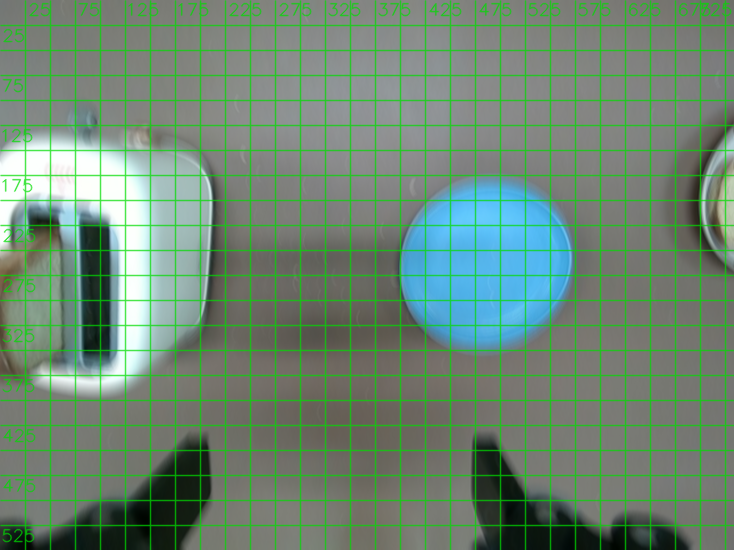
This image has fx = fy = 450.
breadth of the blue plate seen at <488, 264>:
7.8 inches
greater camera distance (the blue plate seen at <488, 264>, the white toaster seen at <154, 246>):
The blue plate
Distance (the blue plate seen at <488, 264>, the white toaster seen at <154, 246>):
14.1 inches
